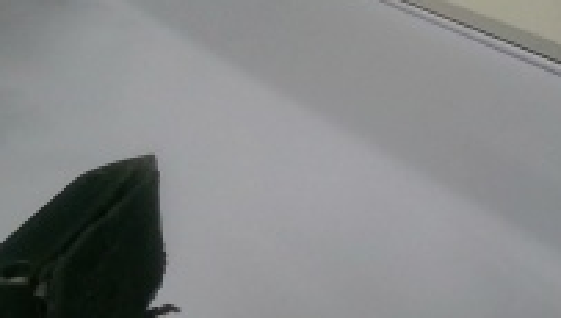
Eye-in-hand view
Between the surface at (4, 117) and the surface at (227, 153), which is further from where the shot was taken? the surface at (4, 117)
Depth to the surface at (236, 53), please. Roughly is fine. approx. 302 mm
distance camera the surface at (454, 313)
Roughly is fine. approx. 184 mm
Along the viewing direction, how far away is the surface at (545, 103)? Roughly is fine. approx. 241 mm
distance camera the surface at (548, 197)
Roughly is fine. approx. 208 mm
